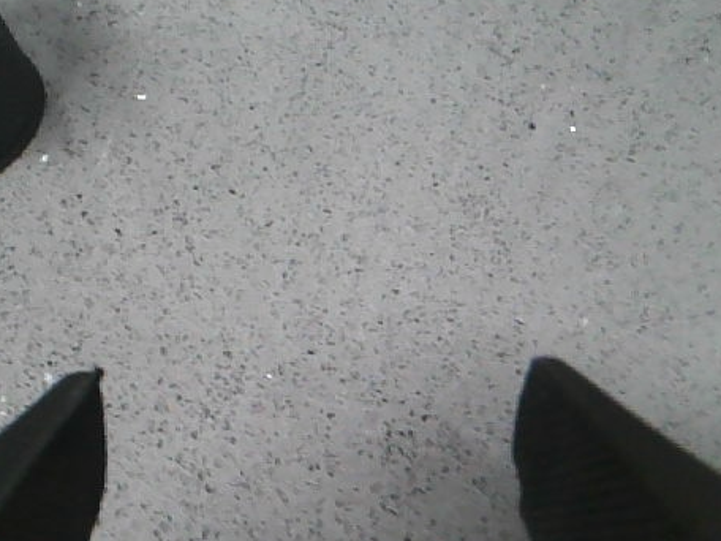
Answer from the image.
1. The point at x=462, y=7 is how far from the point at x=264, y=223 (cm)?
approx. 14.5 cm
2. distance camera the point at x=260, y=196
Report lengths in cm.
approx. 32.3 cm
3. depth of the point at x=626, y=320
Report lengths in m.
approx. 0.308 m
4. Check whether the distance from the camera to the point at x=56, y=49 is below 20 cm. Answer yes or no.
no
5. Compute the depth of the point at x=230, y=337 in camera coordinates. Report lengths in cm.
approx. 30.0 cm
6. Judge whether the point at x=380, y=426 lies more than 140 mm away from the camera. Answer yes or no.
yes
